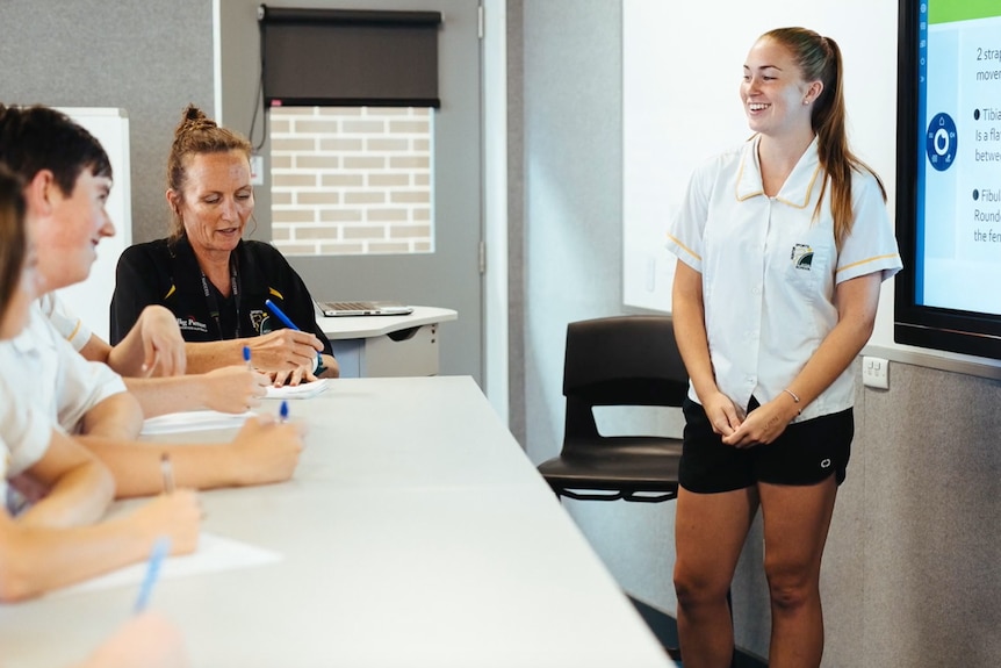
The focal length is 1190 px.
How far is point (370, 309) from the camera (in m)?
3.814
